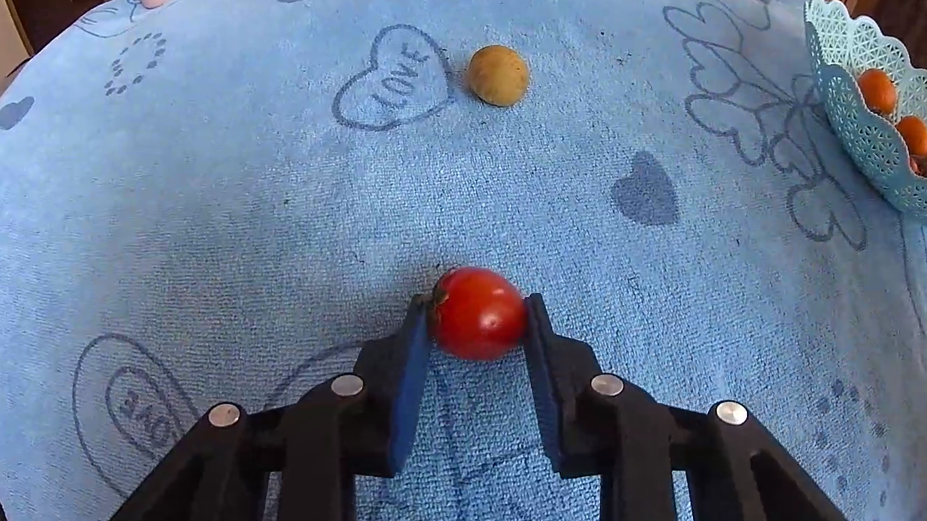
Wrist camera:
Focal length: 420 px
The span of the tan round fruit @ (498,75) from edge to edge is 29 mm.
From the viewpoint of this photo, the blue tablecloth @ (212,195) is 148 mm away.
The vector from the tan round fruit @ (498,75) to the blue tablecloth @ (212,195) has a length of 133 mm.
